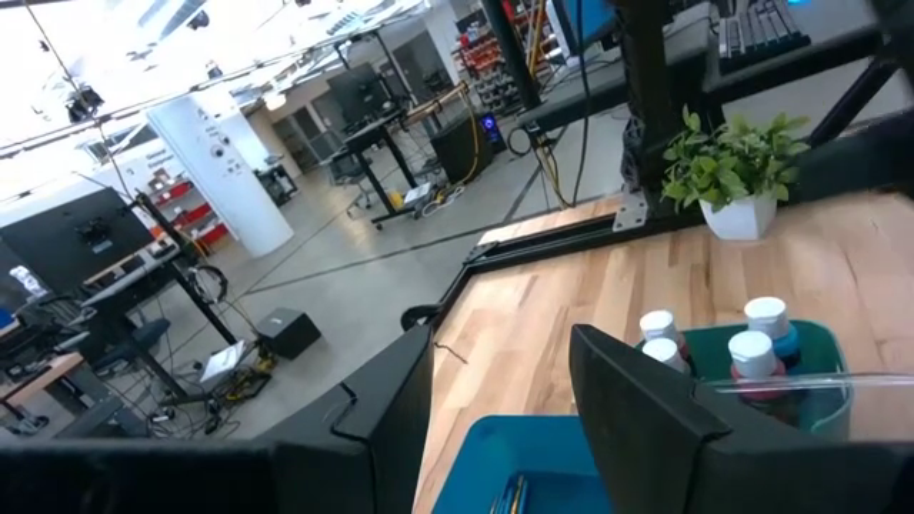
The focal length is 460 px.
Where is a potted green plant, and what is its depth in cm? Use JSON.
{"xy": [731, 173], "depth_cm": 51.9}
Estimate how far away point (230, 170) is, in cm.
492.0
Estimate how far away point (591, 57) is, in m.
1.406
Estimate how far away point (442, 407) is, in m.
0.593
